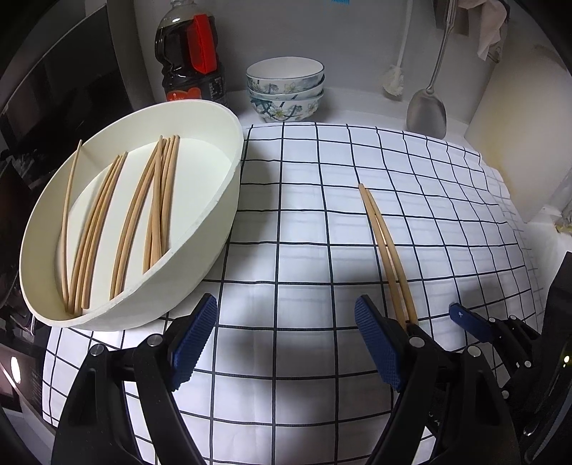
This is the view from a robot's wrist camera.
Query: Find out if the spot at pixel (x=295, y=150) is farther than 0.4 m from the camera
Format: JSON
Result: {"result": false}
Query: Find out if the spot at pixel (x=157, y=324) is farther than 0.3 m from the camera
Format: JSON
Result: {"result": false}
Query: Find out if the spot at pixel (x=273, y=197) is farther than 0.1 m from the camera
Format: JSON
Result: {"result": true}
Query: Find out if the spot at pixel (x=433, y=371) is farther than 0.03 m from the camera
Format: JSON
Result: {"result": true}
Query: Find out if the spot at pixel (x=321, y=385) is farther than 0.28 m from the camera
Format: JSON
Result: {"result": false}
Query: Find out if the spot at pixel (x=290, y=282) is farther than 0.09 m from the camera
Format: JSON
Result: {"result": true}
